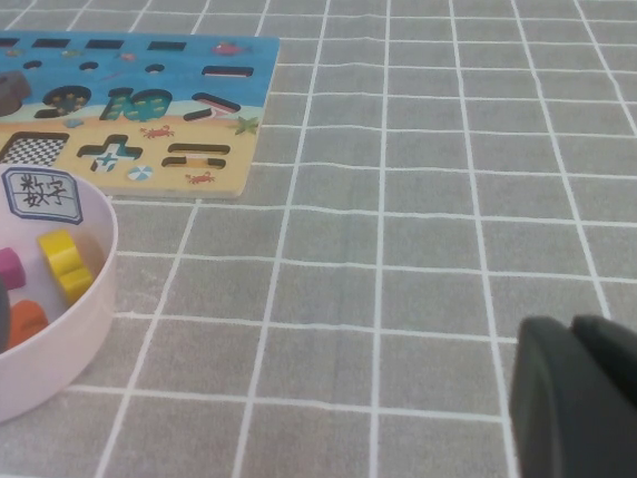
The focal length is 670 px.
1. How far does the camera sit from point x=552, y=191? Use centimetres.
About 35.2 centimetres.
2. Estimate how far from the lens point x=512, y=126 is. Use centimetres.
About 39.9 centimetres.
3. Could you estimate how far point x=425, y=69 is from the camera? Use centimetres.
45.4 centimetres, roughly.
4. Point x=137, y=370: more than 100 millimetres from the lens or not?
Yes.
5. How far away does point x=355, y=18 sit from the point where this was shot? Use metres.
About 0.516 metres from the camera.
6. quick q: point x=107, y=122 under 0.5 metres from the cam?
Yes.
